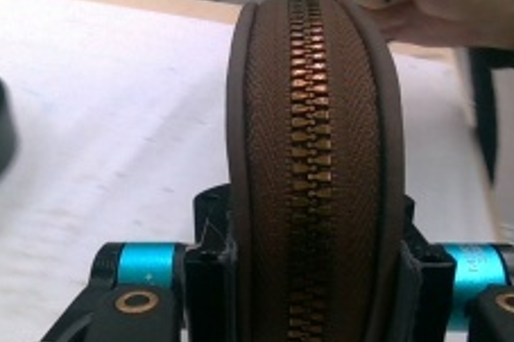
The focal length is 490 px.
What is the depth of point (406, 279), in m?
0.081
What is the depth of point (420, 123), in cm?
38.2
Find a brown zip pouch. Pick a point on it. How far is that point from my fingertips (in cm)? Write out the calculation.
Where the fingertips would meet: pixel (297, 252), depth ≈ 11.4 cm
Brown zip pouch: pixel (313, 112), depth ≈ 8.0 cm
Ahead = object depth − fingertip depth = 8.0 − 11.4 = -3.4 cm
Right of the fingertips ≈ 0.0 cm
Down from the fingertips ≈ -2.5 cm
Straight-line distance = √(ahead² + right² + down²) = √((-3.4)² + 0.0² + (-2.5)²) = 4.2 cm
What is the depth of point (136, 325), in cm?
6.8
